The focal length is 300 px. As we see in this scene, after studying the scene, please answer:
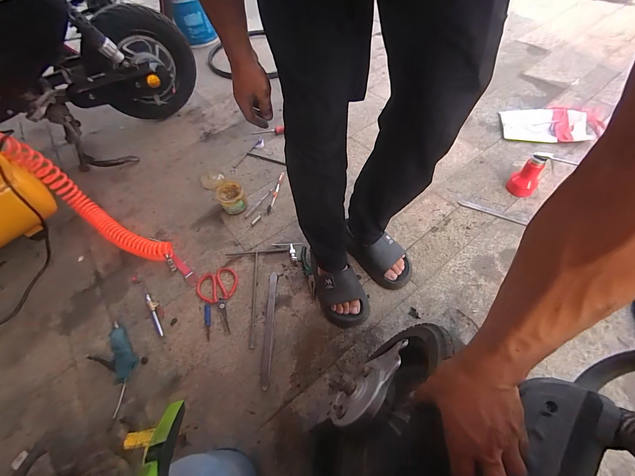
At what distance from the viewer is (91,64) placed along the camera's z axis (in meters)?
1.006

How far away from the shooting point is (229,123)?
123.6cm

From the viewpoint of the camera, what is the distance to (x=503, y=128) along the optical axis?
110.3 cm

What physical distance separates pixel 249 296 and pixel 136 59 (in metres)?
0.950

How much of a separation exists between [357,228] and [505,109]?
0.886m

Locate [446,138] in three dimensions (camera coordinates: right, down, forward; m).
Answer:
(0.203, -0.157, 0.466)

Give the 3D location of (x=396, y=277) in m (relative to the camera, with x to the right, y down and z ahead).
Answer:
(0.207, 0.104, 0.775)

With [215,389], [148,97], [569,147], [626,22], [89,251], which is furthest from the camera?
[626,22]

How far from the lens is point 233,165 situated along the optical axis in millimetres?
1089

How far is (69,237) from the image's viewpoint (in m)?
0.910

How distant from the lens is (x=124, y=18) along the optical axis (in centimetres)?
99.8

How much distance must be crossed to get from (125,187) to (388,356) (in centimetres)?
102.1

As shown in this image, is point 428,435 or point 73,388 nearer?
point 428,435

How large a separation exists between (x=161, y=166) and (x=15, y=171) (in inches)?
16.30

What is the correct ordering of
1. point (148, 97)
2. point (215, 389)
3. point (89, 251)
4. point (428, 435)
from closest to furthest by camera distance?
point (428, 435), point (215, 389), point (89, 251), point (148, 97)

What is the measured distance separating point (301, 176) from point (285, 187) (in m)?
0.432

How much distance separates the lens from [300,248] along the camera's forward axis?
2.821 feet

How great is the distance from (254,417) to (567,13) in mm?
2277

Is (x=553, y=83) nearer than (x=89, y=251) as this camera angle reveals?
No

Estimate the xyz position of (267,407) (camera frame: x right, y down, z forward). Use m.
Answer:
(-0.109, 0.367, 0.640)

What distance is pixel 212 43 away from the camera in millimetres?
1582

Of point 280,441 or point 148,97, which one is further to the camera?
point 148,97

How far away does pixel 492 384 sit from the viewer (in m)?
0.270
